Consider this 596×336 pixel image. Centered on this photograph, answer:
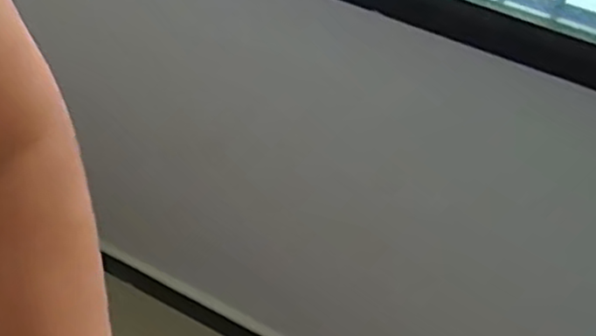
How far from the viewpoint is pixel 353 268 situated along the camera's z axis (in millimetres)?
1009

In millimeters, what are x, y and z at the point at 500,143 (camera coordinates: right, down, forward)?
(209, -25, 662)

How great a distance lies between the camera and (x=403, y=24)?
559 millimetres

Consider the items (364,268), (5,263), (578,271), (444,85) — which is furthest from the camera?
(364,268)

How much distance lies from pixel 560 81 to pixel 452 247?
15.81 inches

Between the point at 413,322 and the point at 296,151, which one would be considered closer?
the point at 296,151

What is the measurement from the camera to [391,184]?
0.836m

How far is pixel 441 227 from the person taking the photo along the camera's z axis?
0.853 meters

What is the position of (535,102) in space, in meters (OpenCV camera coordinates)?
(0.208, -0.057, 0.562)

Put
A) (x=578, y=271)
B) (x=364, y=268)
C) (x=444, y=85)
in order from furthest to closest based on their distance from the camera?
1. (x=364, y=268)
2. (x=578, y=271)
3. (x=444, y=85)

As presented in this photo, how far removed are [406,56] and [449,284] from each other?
435mm

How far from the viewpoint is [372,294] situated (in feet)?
3.366

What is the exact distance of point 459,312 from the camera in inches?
37.44

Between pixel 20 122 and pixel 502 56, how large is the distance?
1.252ft

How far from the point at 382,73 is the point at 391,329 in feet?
1.746

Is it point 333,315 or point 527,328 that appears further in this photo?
point 333,315

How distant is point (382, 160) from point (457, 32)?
29.9 cm

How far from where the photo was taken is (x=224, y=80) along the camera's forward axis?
891 millimetres

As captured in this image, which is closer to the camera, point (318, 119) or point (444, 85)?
point (444, 85)

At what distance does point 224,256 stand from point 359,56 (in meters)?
0.592

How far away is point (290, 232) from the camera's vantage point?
3.405 feet

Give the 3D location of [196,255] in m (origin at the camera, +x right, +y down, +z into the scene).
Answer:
(-0.191, 0.165, 1.194)

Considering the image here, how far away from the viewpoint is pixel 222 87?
0.903m
